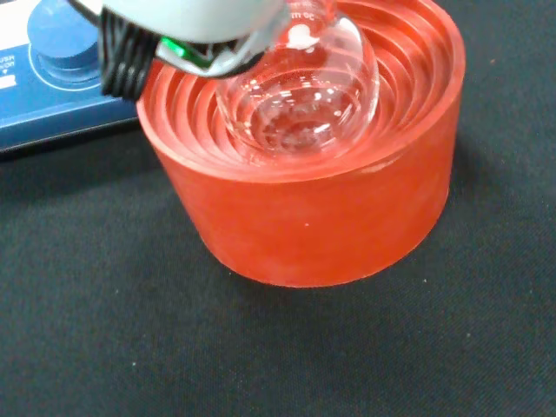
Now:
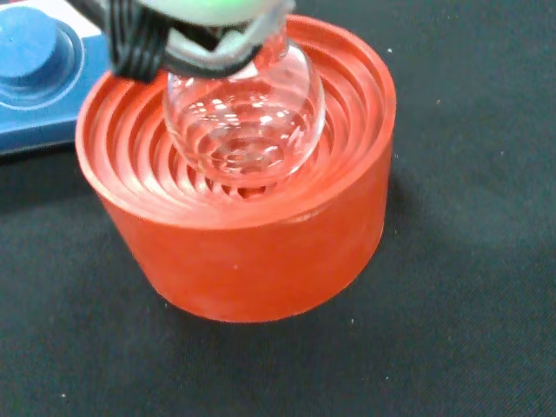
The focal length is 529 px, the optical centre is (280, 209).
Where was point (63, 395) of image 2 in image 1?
[134, 364]
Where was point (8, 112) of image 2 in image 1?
[60, 94]
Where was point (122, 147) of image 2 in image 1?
[181, 116]
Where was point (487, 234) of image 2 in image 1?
out of view
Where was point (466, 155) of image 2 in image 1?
[529, 111]
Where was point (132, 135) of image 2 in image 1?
[189, 105]
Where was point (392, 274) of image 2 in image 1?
[462, 232]
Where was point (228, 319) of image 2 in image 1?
[296, 284]
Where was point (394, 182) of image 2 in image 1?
[455, 141]
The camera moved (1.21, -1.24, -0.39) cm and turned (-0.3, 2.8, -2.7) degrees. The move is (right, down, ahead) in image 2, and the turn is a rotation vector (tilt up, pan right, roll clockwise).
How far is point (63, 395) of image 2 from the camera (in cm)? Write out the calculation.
Same point in image 1: (134, 364)
Lens distortion: small
With the camera's turn undone = (134, 364) rotated by (0.3, -2.8, 2.7) degrees = (99, 356)
Shift in y = 356 − 395 = -39 px
Pixels from centre = 356 − 209 = 147 px
Depth = (focal length × move down − pixels from centre × move ahead) / shift = (529 × (-1.24) − 147 × (-0.39)) / (-39) = (-655.96 − (-57.33)) / (-39) = -598.63 / (-39) = 15.3 cm
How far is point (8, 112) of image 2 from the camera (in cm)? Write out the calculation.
Same point in image 1: (60, 94)
Lens distortion: small
With the camera's turn undone = (60, 94) rotated by (0.3, -2.8, 2.7) degrees = (35, 77)
Shift in y = 77 − 112 = -35 px
Pixels from centre = 77 − 209 = -132 px
Depth = (focal length × move down − pixels from centre × move ahead) / shift = (529 × (-1.24) − (-132) × (-0.39)) / (-35) = (-655.96 − 51.48) / (-35) = -707.44 / (-35) = 20.2 cm
